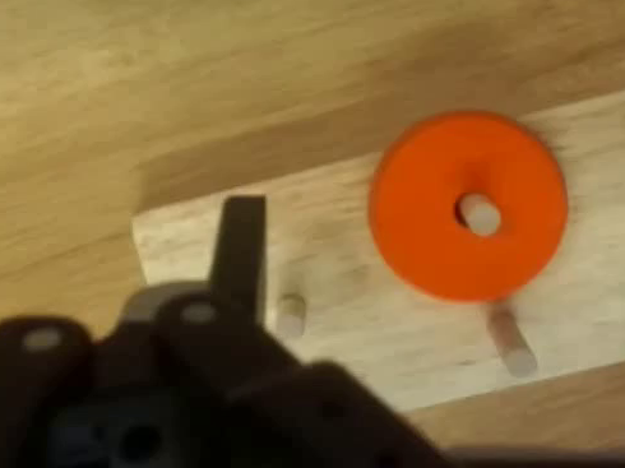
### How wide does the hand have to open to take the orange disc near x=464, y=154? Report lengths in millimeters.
I'd say 38 mm.

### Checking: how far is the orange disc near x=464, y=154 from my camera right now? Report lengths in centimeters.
Roughly 17.9 cm.

